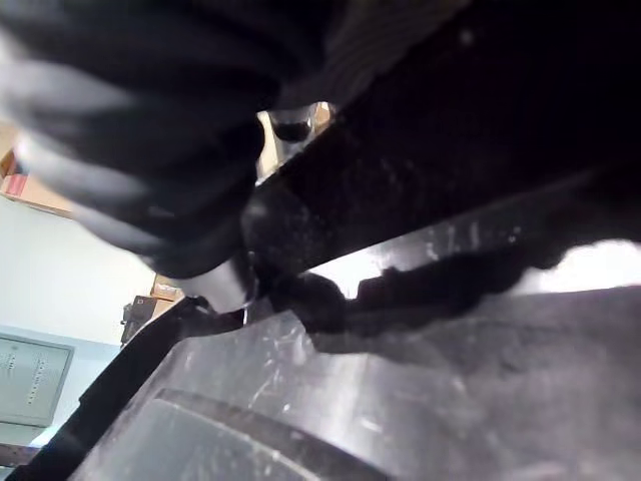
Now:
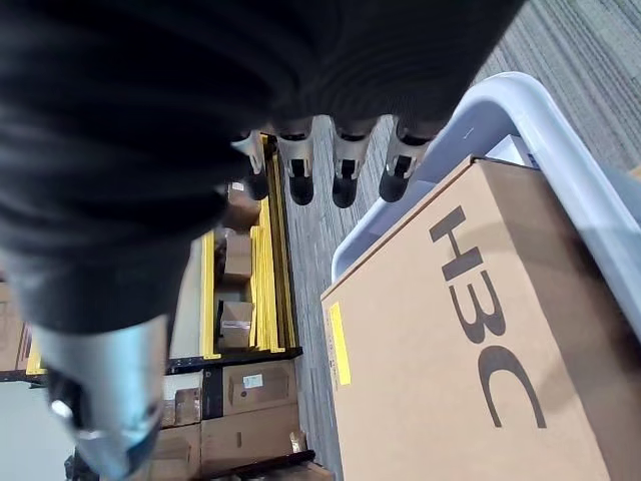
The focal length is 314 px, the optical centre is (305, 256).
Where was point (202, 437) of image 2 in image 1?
hidden
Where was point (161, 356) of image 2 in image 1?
moved
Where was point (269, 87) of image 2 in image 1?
on the gripper
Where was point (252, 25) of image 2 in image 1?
on the gripper
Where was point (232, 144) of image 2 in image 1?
on the gripper
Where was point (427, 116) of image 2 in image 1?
on the gripper
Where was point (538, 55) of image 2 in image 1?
out of view
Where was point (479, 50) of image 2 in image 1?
on the gripper
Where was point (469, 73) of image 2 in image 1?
on the gripper
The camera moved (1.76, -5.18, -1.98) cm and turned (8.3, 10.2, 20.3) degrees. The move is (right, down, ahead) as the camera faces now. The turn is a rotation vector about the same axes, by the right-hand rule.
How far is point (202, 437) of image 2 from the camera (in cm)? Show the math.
Match in image 1: hidden, so can't triangulate
Estimated depth ~ 156.7 cm
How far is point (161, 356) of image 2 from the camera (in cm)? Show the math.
Match in image 1: it moved, so can't triangulate
Estimated depth ~ 8.4 cm
